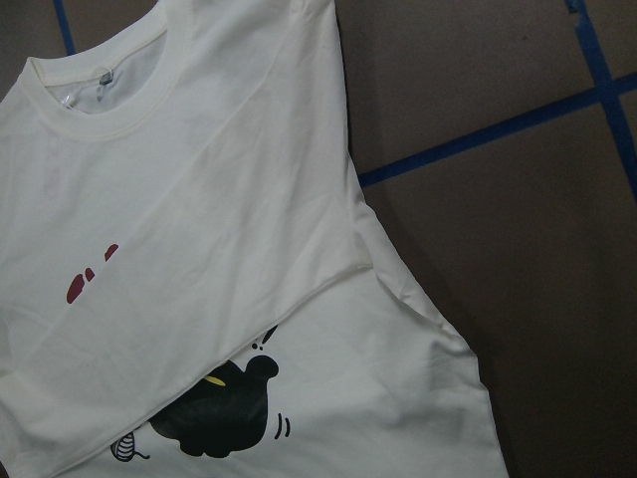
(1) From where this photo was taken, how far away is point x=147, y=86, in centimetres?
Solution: approx. 40.5 centimetres
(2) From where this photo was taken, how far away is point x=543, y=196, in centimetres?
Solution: approx. 30.1 centimetres
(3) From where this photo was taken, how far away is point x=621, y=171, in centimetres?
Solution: approx. 28.6 centimetres
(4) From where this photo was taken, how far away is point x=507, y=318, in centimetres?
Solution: approx. 31.1 centimetres
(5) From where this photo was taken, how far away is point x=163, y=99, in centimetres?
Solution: approx. 40.0 centimetres
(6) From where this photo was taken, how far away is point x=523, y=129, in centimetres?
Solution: approx. 30.4 centimetres
